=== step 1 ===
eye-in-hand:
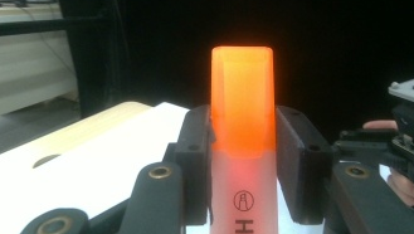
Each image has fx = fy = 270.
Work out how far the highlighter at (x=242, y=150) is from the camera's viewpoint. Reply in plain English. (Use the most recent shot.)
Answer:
It's about 0.090 metres away.
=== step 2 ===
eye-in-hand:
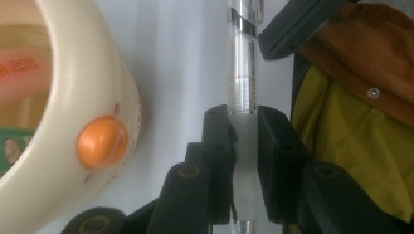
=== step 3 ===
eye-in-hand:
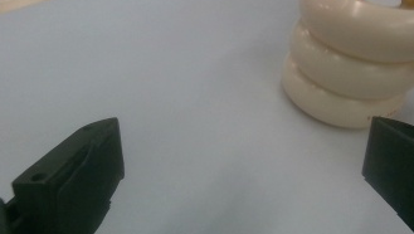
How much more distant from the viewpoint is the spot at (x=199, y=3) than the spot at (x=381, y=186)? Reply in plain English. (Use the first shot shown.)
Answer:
1.075 metres.
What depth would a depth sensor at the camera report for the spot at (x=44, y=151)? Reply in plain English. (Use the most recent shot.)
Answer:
0.205 metres, roughly.
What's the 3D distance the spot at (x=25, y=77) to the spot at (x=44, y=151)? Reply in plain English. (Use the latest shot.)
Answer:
About 0.096 metres.
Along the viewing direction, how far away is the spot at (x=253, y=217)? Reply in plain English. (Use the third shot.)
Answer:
Estimated at 0.174 metres.
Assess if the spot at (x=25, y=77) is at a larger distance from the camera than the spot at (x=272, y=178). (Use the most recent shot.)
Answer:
yes
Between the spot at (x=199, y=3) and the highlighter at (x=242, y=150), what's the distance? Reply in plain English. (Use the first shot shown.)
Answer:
~1.156 metres
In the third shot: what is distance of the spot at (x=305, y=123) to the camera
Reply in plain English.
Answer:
Estimated at 0.225 metres.
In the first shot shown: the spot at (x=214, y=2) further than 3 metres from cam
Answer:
no
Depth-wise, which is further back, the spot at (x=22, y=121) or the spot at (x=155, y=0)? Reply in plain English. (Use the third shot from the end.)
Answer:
The spot at (x=22, y=121), it's more distant.
